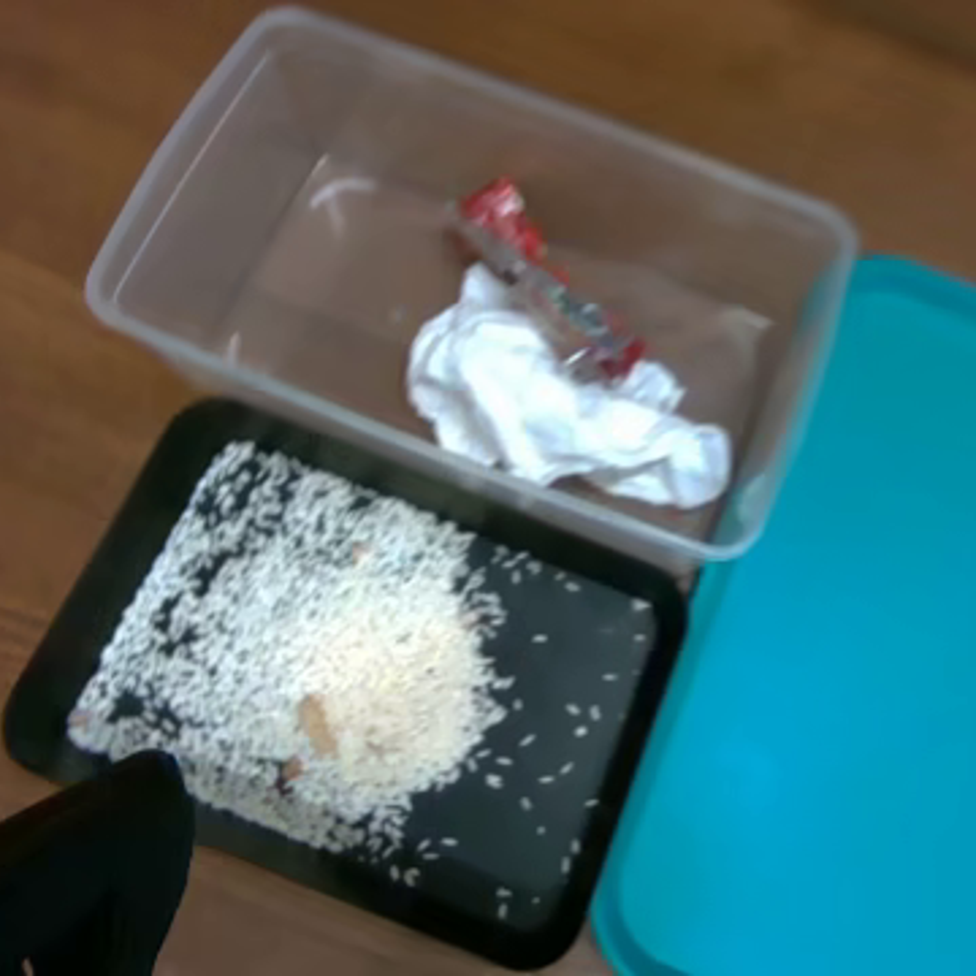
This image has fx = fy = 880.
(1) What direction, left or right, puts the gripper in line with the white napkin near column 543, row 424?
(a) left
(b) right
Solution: (a) left
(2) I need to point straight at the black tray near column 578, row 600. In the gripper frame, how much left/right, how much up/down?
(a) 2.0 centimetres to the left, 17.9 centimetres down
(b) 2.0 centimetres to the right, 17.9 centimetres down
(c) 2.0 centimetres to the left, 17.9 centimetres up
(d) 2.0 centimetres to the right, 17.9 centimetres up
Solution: (a) 2.0 centimetres to the left, 17.9 centimetres down
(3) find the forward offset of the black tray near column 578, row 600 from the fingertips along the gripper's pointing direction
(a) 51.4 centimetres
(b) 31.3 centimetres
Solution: (b) 31.3 centimetres
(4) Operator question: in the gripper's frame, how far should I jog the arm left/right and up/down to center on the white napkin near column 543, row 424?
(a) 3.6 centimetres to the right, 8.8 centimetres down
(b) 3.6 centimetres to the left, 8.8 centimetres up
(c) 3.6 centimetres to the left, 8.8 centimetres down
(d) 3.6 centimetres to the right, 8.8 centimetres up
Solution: (c) 3.6 centimetres to the left, 8.8 centimetres down
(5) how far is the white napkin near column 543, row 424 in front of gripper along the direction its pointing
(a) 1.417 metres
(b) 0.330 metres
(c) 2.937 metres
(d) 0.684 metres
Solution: (b) 0.330 metres
